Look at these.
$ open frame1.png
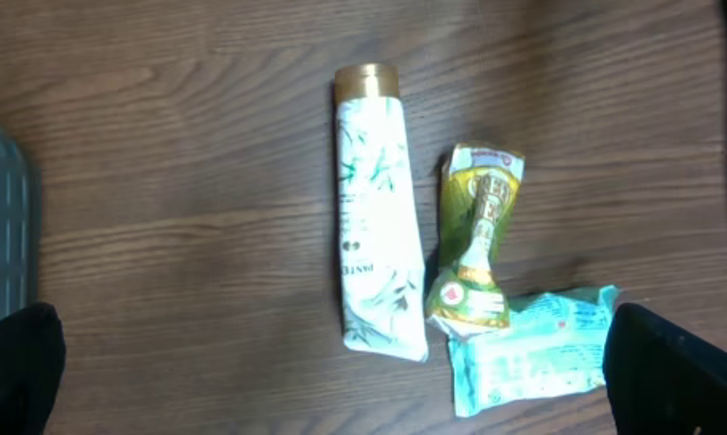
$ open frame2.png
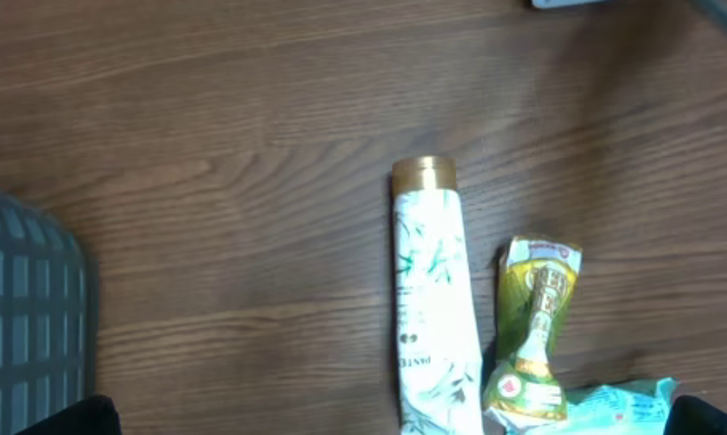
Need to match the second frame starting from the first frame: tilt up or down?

up

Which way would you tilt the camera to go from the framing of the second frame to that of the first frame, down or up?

down

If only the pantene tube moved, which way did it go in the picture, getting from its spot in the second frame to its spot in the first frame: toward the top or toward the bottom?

toward the top

